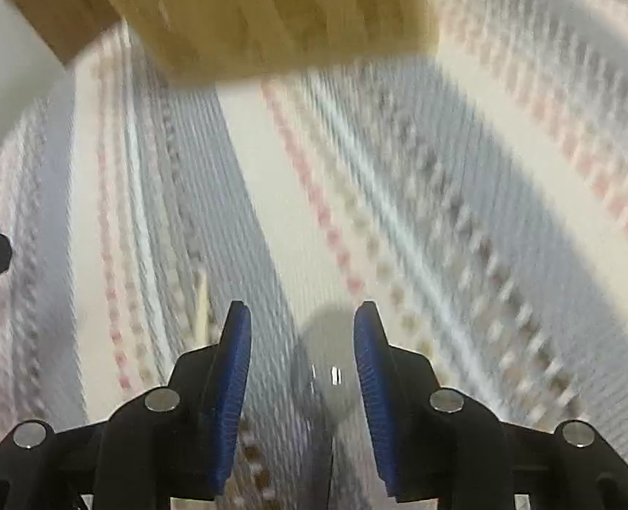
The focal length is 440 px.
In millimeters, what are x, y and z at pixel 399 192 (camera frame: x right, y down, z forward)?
(40, -29, 203)

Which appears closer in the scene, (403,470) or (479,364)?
(403,470)

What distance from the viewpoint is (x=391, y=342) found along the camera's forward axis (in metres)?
0.177

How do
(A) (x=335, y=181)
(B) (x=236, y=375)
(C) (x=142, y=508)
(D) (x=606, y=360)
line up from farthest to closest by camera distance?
(A) (x=335, y=181) > (D) (x=606, y=360) > (B) (x=236, y=375) > (C) (x=142, y=508)

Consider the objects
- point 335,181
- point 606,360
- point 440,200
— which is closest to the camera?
point 606,360

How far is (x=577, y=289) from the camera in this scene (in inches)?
6.33

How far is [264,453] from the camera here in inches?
6.76

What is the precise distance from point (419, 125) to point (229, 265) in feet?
0.389

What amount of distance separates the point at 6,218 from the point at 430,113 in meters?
0.317

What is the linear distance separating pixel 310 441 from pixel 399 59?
0.680 feet

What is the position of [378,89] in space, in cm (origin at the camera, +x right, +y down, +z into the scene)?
(3.6, -9.1, 23.2)

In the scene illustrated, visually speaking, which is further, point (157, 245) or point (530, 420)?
point (157, 245)

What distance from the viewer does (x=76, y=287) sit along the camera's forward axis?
0.778 ft

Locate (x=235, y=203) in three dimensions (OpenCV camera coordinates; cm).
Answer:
(-4.1, -2.7, 22.8)

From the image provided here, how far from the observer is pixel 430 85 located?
0.732ft

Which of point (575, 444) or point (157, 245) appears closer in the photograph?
point (575, 444)

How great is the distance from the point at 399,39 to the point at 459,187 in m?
0.099

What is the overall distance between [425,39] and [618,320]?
0.182 meters

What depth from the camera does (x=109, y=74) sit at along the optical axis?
324mm

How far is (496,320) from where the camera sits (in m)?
0.167

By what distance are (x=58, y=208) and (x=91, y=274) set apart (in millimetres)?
72

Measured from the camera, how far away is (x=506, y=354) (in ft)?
0.527

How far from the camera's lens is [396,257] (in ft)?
0.626
